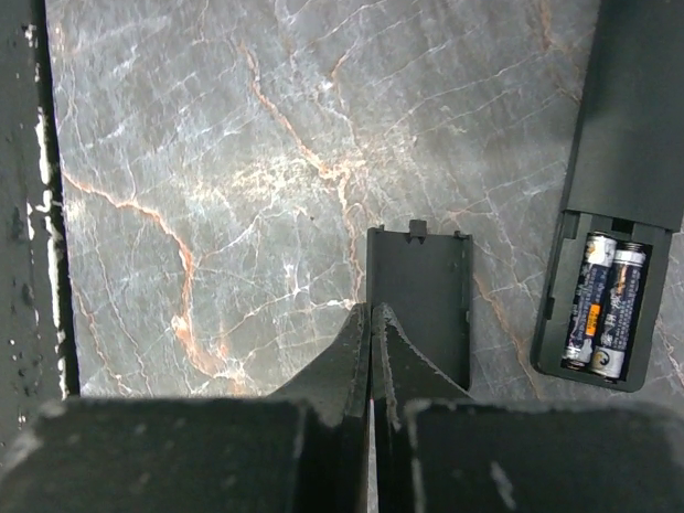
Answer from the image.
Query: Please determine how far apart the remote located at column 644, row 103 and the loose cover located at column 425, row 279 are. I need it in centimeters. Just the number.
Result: 9.2
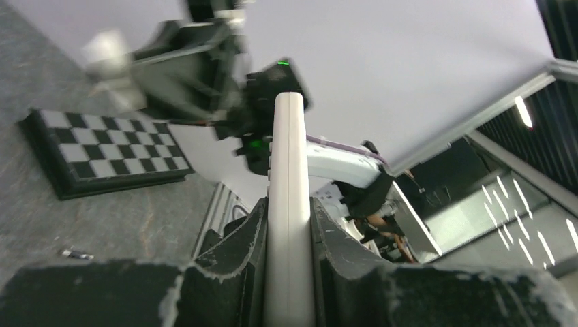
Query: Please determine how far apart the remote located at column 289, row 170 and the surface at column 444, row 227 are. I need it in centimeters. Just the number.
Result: 502.1
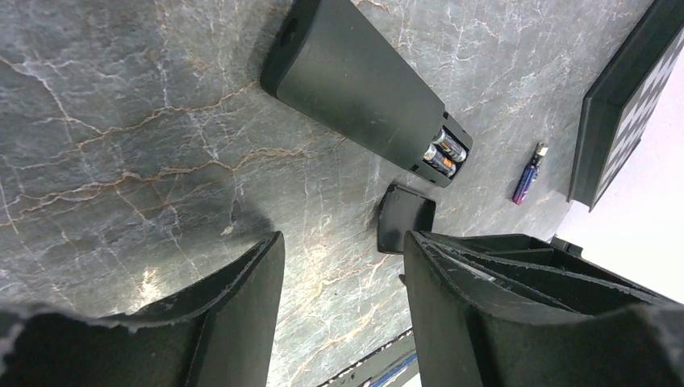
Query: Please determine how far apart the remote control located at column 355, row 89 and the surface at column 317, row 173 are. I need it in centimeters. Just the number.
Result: 4.3
